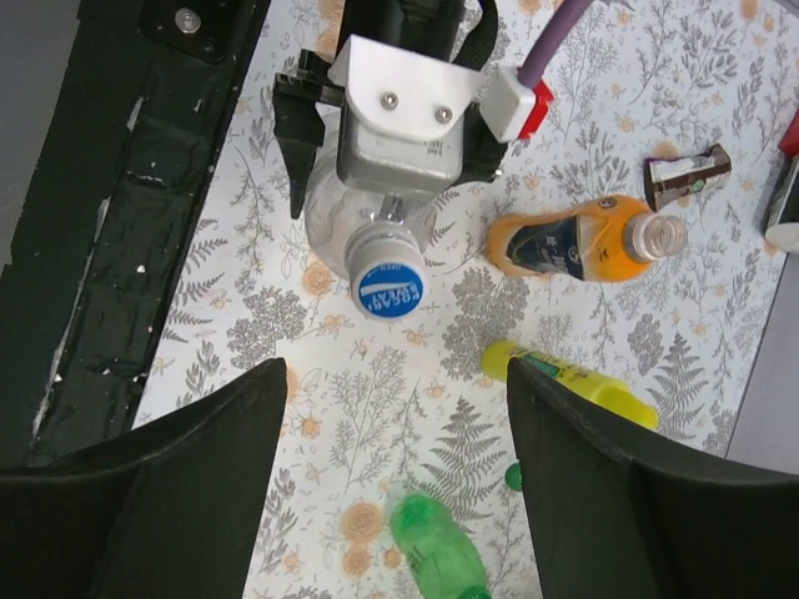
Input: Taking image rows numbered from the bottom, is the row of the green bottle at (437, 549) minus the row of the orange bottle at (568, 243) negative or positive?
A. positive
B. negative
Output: B.
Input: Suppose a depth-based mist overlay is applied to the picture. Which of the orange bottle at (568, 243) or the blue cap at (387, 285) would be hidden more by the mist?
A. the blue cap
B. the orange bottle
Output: B.
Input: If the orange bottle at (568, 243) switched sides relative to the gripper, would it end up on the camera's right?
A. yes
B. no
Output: B.
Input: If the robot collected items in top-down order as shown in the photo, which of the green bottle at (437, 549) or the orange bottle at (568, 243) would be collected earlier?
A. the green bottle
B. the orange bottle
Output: B.
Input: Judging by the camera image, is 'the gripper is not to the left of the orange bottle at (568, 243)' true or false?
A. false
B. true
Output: A.
